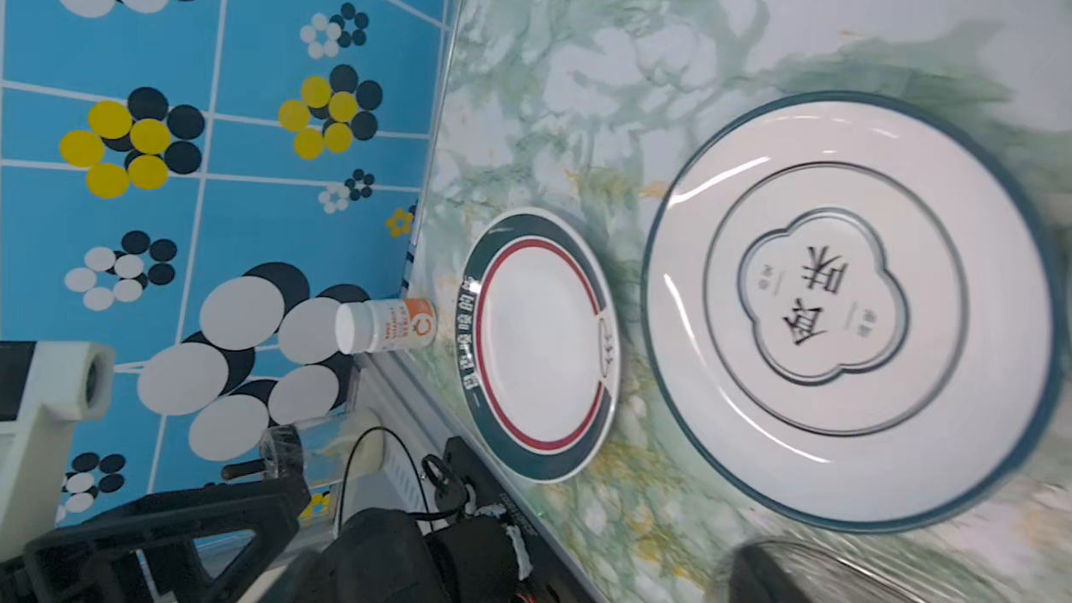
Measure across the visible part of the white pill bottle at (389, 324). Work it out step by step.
Physical span ≈ 9.1 cm
Opposite edges: (334, 331), (436, 320)
Span in pixels = √((436 − 334)² + (331 − 320)²) = 103 px
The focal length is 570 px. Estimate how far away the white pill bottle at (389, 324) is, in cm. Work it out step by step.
Distance from the camera = focal length × physical span / span in pixels = 570 × 9.1 / 103 = 50.4 cm
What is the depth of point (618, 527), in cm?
37.1
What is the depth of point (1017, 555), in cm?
21.8
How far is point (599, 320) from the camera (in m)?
0.37
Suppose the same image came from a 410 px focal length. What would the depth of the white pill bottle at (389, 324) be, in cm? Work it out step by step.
Distance from the camera = focal length × physical span / span in pixels = 410 × 9.1 / 103 = 36.2 cm
